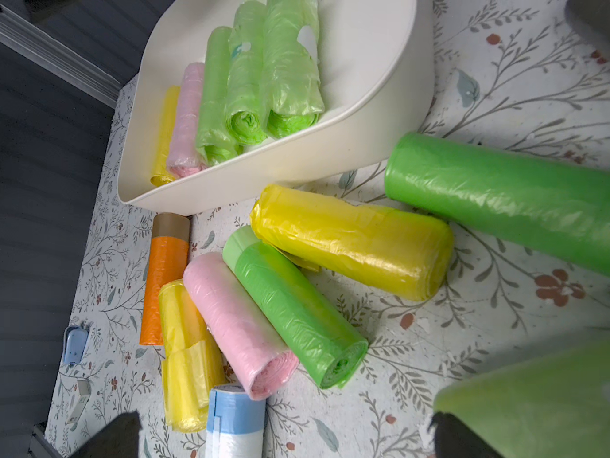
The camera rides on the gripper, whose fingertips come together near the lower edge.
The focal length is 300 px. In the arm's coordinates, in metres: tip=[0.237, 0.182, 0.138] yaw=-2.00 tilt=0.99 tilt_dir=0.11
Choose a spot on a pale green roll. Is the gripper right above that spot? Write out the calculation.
Pale green roll: pixel (590, 415)
Spot straight below the gripper: (415, 403)
Offset right in the image ~ 0.078 m
Offset up in the image ~ 0.003 m
Image right, in the arm's axes = (cos(yaw), sin(yaw)) = (cos(-2.00), sin(-2.00)) = (-0.416, -0.909)
Image up, in the arm's axes = (-sin(yaw), cos(yaw)) = (0.909, -0.416)
Move = offset right * image right + offset up * image up = 0.078 * (-0.416, -0.909) + 0.003 * (0.909, -0.416) = (-0.030, -0.072) m
Goal = tip + move = (0.237, 0.182) + (-0.030, -0.072) = (0.207, 0.110) m
Length of the move = sqrt((-0.030)**2 + (-0.072)**2) = 0.078 m
Lined up (within 0.02 m)? 0.078 >= 0.02, so no
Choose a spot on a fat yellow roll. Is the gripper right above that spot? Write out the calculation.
Fat yellow roll: pixel (351, 240)
Spot straight below the gripper: (415, 403)
Offset right in the image ~ -0.012 m
Offset up in the image ~ 0.092 m
Image right, in the arm's axes = (cos(yaw), sin(yaw)) = (cos(-2.00), sin(-2.00)) = (-0.416, -0.909)
Image up, in the arm's axes = (-sin(yaw), cos(yaw)) = (0.909, -0.416)
Move = offset right * image right + offset up * image up = -0.012 * (-0.416, -0.909) + 0.092 * (0.909, -0.416) = (0.089, -0.027) m
Goal = tip + move = (0.237, 0.182) + (0.089, -0.027) = (0.326, 0.155) m
Length of the move = sqrt(0.089**2 + (-0.027)**2) = 0.093 m
Lined up (within 0.02 m)? 0.093 >= 0.02, so no
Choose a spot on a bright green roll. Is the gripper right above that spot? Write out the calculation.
Bright green roll: pixel (296, 313)
Spot straight below the gripper: (415, 403)
Offset right in the image ~ -0.061 m
Offset up in the image ~ 0.054 m
Image right, in the arm's axes = (cos(yaw), sin(yaw)) = (cos(-2.00), sin(-2.00)) = (-0.416, -0.909)
Image up, in the arm's axes = (-sin(yaw), cos(yaw)) = (0.909, -0.416)
Move = offset right * image right + offset up * image up = -0.061 * (-0.416, -0.909) + 0.054 * (0.909, -0.416) = (0.074, 0.033) m
Goal = tip + move = (0.237, 0.182) + (0.074, 0.033) = (0.311, 0.215) m
Length of the move = sqrt(0.074**2 + 0.033**2) = 0.081 m
Lined up (within 0.02 m)? 0.081 >= 0.02, so no
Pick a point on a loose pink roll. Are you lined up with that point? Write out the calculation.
Loose pink roll: pixel (240, 322)
Spot straight below the gripper: (415, 403)
Offset right in the image ~ -0.112 m
Offset up in the image ~ 0.051 m
Image right, in the arm's axes = (cos(yaw), sin(yaw)) = (cos(-2.00), sin(-2.00)) = (-0.416, -0.909)
Image up, in the arm's axes = (-sin(yaw), cos(yaw)) = (0.909, -0.416)
Move = offset right * image right + offset up * image up = -0.112 * (-0.416, -0.909) + 0.051 * (0.909, -0.416) = (0.093, 0.081) m
Goal = tip + move = (0.237, 0.182) + (0.093, 0.081) = (0.330, 0.263) m
Length of the move = sqrt(0.093**2 + 0.081**2) = 0.123 m
Lined up (within 0.02 m)? 0.123 >= 0.02, so no
